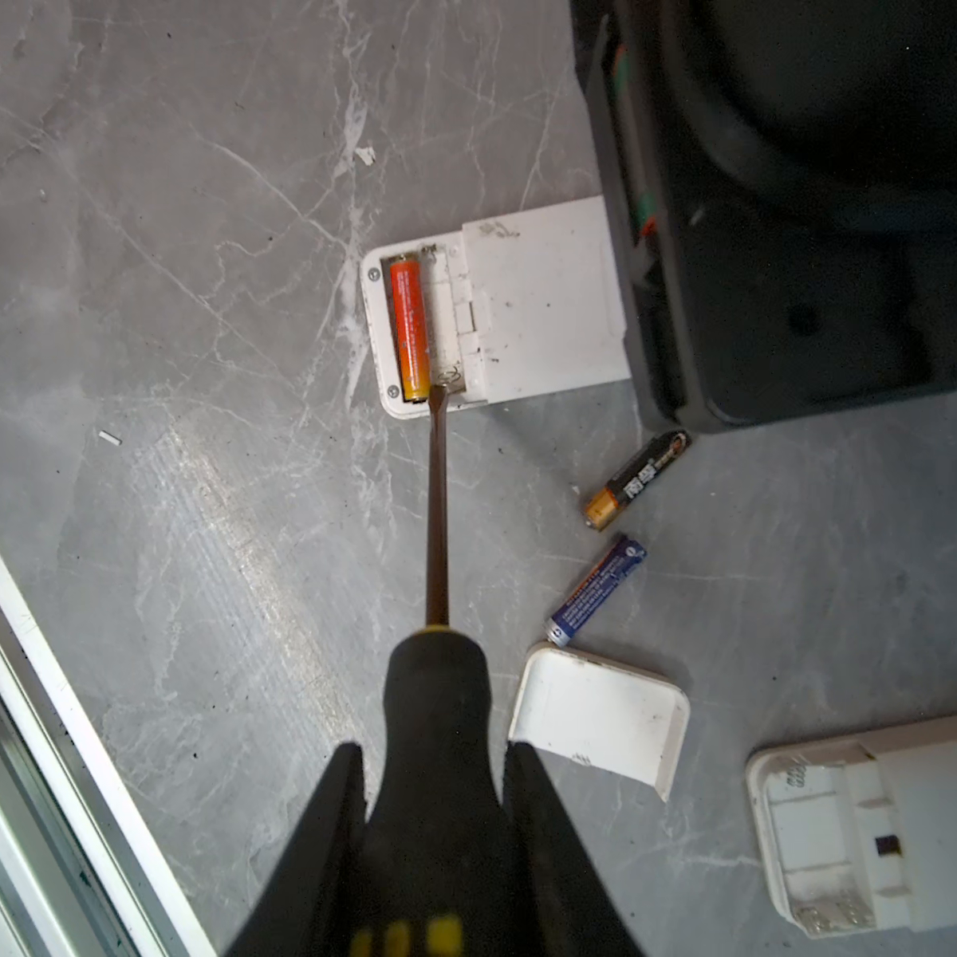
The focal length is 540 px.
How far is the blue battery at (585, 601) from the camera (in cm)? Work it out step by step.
Real span ≈ 4.3 cm
Edges: (553, 641), (636, 541)
Span in pixels = √((636 − 553)² + (641 − 541)²) = 130 px
Distance = focal length × real span / span in pixels = 540 × 4.3 / 130 = 17.9 cm
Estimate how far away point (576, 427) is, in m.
0.192
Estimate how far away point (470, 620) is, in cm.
19.5
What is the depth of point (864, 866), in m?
0.171
